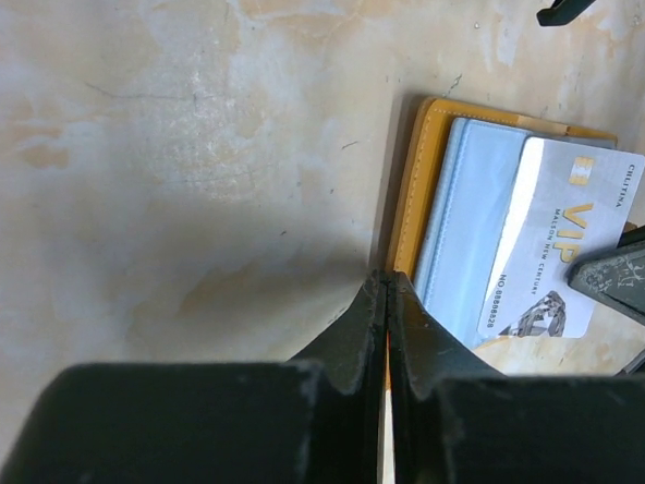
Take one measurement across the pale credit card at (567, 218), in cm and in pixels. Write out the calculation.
Physical size ≈ 8.3 cm
Edge pixels: (537, 334), (586, 147)
Size in pixels = √((586 − 537)² + (334 − 147)²) = 193 px
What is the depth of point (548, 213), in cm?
18.2
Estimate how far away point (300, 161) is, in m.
0.12
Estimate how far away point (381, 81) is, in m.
0.14
